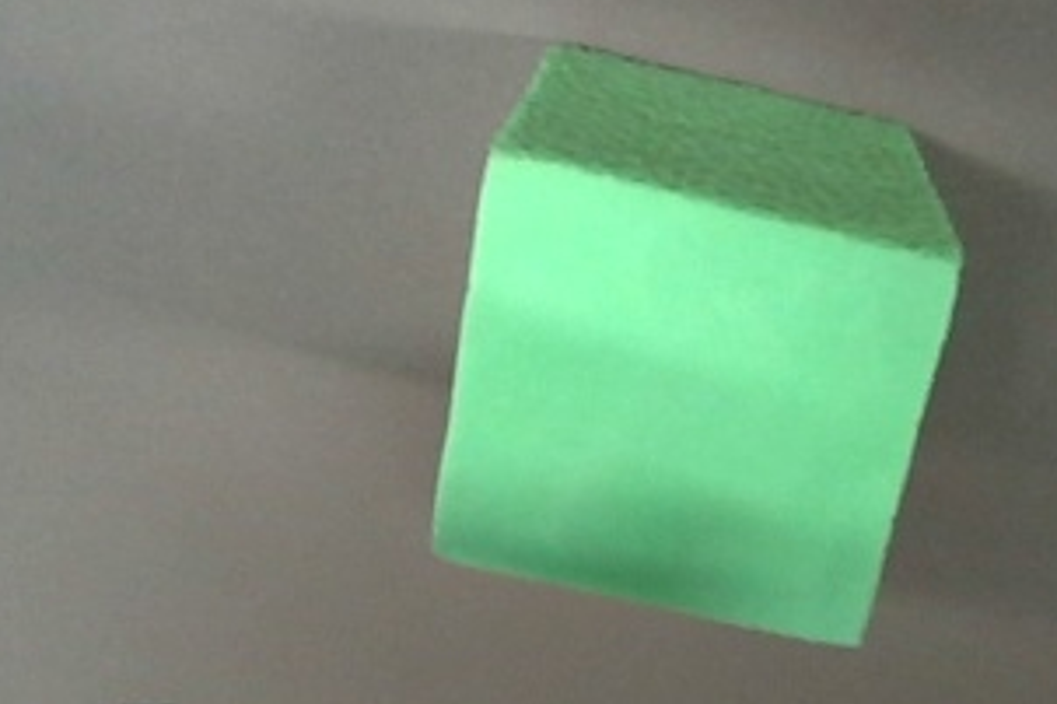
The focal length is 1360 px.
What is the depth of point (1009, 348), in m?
0.23
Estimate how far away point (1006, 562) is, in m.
0.25
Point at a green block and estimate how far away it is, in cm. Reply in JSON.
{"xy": [694, 359], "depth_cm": 17.3}
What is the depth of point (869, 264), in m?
0.17
